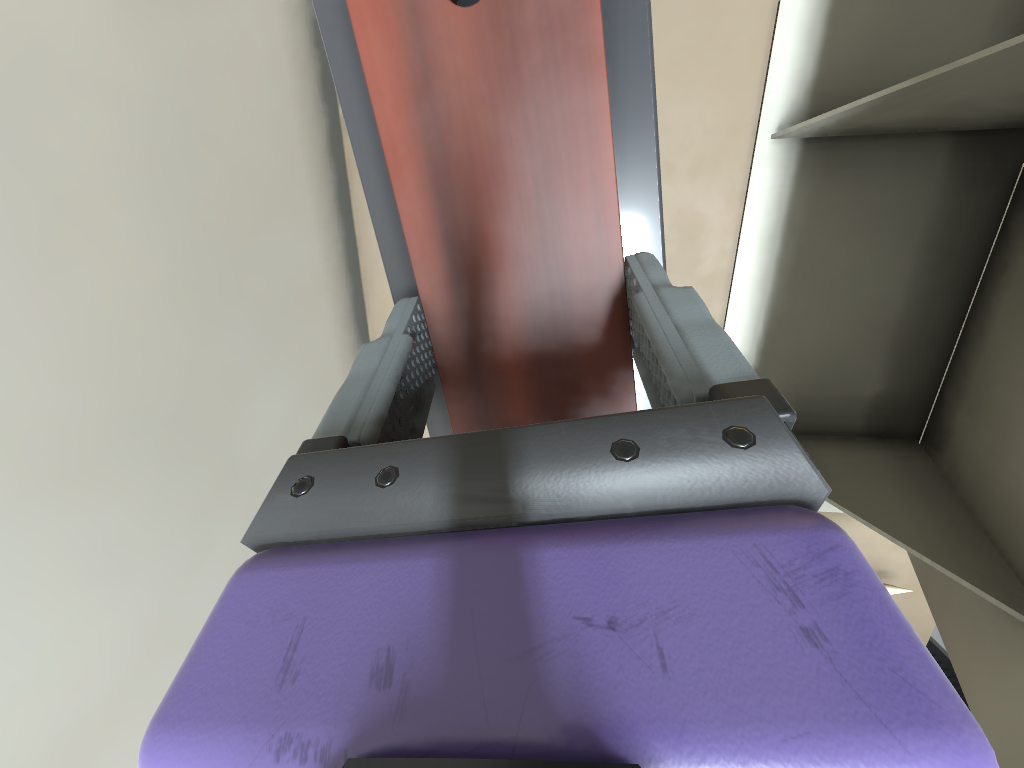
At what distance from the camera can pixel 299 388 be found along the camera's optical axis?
28.9cm

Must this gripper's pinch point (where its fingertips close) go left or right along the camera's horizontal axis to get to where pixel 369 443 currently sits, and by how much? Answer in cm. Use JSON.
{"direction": "left", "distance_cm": 4.2}

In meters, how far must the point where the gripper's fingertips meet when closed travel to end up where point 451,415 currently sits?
0.06

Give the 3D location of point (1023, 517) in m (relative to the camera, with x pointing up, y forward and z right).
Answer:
(-0.073, 0.199, 0.280)

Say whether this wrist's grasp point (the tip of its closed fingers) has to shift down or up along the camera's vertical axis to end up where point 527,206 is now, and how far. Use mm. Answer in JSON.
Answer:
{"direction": "up", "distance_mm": 32}

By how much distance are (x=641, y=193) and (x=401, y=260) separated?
103mm

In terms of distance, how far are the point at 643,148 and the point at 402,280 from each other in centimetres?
11.0

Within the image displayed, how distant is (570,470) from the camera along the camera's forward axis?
0.06 m

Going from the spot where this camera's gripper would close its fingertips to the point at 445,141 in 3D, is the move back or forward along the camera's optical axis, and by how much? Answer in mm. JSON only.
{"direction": "back", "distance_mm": 22}

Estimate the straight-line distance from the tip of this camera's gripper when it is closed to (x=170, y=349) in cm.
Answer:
18.9

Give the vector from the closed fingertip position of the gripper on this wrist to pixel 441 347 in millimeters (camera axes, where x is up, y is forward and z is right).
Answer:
(-17, 1, -34)

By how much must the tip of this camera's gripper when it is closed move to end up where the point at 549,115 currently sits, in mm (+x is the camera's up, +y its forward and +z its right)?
(58, -28, 8)

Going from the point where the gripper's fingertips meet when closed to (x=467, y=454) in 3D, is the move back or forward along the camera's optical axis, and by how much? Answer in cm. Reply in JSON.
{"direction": "back", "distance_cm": 8.3}

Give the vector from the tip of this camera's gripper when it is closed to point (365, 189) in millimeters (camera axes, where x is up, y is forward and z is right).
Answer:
(50, 2, -66)

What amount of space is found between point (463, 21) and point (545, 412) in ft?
0.45

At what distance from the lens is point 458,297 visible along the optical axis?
0.14 meters

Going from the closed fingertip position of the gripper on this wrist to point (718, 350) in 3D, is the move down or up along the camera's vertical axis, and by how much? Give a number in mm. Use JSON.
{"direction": "down", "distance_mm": 24}

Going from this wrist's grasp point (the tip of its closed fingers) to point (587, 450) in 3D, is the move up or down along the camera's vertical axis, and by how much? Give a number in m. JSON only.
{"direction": "down", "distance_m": 0.043}

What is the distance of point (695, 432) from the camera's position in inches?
2.39

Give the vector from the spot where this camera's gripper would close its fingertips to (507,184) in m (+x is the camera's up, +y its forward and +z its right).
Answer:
(0.039, -0.020, -0.006)
